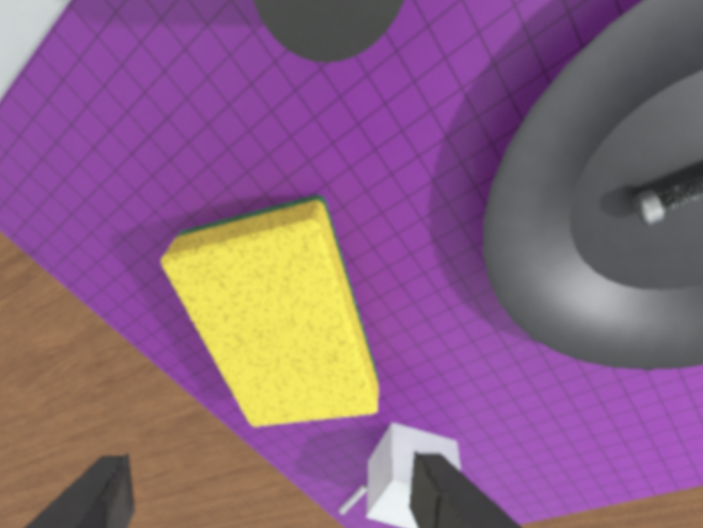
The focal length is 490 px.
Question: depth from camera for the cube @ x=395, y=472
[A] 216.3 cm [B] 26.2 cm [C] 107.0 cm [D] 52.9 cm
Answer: B

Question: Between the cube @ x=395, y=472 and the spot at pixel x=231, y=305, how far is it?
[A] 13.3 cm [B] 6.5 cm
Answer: A

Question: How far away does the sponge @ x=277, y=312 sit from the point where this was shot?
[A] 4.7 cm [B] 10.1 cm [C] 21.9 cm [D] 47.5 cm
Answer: C

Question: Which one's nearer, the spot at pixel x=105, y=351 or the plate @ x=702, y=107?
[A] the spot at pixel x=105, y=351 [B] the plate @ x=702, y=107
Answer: B

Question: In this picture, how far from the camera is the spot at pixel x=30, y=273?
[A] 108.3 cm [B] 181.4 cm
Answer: A

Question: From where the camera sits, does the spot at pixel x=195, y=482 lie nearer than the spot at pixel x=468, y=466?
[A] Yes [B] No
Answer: B

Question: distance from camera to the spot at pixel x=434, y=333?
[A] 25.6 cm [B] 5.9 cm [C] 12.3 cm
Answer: A

